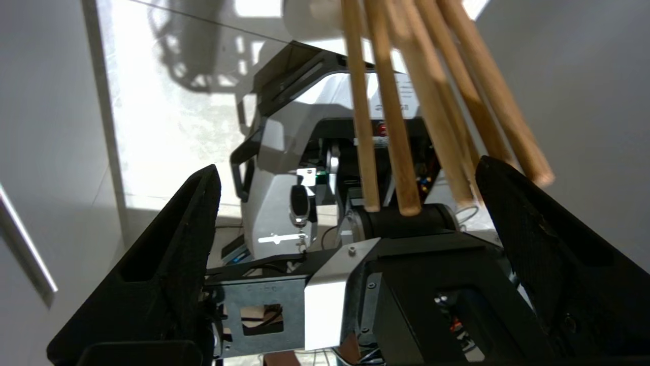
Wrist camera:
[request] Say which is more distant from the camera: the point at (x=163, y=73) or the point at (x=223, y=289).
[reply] The point at (x=163, y=73)
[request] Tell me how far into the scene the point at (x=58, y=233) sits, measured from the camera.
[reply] 21.9 inches
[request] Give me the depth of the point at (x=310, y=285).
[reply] 15.8 inches
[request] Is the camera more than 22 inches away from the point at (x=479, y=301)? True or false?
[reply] False
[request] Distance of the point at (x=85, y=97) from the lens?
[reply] 24.4 inches
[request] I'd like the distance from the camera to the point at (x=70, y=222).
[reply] 23.9 inches
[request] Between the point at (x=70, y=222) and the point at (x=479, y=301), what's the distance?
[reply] 27.5 inches
